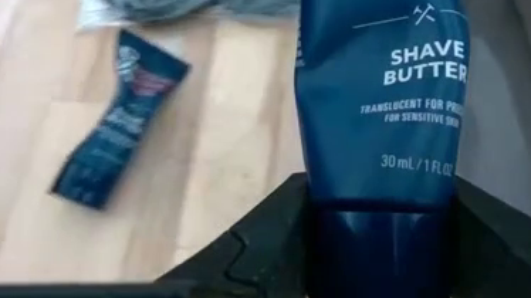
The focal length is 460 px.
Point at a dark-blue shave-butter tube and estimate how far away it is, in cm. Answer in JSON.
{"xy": [384, 68], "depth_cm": 8.9}
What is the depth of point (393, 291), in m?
0.084
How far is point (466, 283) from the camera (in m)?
0.084
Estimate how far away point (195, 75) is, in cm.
28.1
